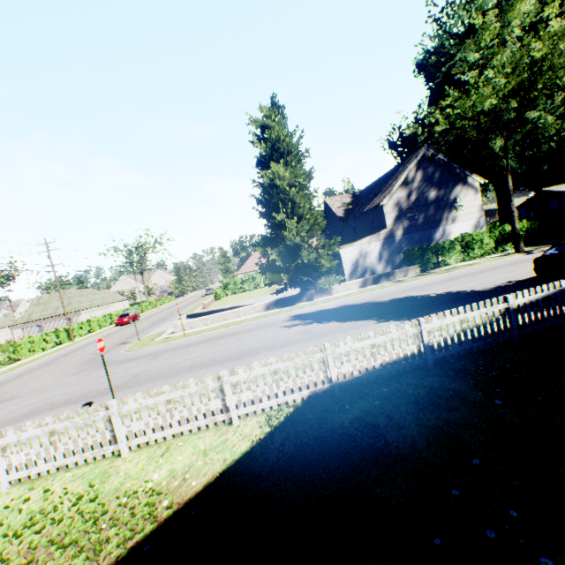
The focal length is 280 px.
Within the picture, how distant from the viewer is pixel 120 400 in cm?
631

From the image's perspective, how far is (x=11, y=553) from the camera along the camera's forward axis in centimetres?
432

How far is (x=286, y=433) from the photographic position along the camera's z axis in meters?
5.67

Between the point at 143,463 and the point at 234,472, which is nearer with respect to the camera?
the point at 234,472

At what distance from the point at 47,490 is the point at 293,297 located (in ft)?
58.5

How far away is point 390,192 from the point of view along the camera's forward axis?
1032 inches

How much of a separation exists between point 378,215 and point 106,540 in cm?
2861

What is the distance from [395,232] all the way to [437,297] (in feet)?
45.6

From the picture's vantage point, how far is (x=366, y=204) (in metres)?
31.3

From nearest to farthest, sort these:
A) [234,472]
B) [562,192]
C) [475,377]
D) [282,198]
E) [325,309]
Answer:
[234,472] → [475,377] → [325,309] → [282,198] → [562,192]

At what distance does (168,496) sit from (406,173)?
95.3 feet

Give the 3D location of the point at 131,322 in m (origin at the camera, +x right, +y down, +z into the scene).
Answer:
(-21.18, 5.65, 39.75)

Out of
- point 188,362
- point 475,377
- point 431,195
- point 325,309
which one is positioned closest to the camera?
point 475,377

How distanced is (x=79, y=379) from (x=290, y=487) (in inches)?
567

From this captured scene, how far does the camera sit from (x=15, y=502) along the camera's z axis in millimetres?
5547

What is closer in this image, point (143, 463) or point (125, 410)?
point (143, 463)

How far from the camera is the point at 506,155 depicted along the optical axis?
20953mm

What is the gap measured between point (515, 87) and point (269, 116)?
16324 mm

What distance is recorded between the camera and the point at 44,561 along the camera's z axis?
404cm

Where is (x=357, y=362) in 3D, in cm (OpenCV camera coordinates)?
(220, 235, 832)

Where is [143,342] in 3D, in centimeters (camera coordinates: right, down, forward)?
(-1001, 435, 2033)

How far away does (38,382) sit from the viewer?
1559cm

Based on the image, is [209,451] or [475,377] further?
[475,377]
